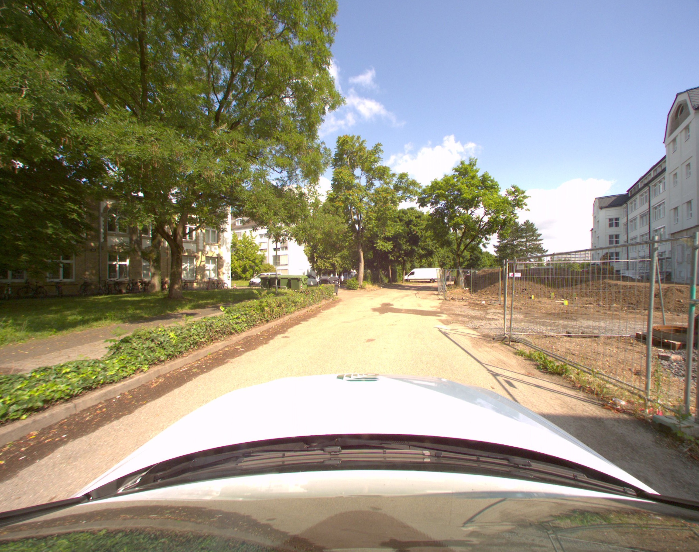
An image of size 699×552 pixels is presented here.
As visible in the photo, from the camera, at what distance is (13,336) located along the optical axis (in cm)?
564

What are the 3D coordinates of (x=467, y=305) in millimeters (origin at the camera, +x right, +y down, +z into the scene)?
(6145, 1652, 14198)

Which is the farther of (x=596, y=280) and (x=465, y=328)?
(x=596, y=280)

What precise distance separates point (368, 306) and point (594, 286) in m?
13.6

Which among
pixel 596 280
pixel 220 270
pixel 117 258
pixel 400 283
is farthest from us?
pixel 400 283

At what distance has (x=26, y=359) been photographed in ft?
14.6

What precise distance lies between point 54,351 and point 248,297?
1100 cm

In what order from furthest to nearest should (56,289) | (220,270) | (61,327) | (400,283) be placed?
(400,283) → (220,270) → (56,289) → (61,327)

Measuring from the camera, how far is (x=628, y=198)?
186 ft

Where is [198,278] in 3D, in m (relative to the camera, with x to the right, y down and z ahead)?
(-15.12, 0.42, 25.35)

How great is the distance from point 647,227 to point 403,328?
6460 centimetres

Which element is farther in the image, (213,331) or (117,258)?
(117,258)

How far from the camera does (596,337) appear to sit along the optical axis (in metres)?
6.56

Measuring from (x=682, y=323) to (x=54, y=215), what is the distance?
715 inches

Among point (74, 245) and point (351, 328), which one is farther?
point (74, 245)

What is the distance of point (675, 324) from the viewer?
18.1ft

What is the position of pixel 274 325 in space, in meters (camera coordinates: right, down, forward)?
(-2.35, 1.49, 7.72)

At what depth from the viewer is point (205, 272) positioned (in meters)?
25.8

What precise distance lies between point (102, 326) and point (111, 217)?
1837cm

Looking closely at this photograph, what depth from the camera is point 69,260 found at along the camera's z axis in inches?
444

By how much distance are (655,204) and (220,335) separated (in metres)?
65.8

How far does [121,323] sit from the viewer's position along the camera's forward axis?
768cm

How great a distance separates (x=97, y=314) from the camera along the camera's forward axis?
9154mm
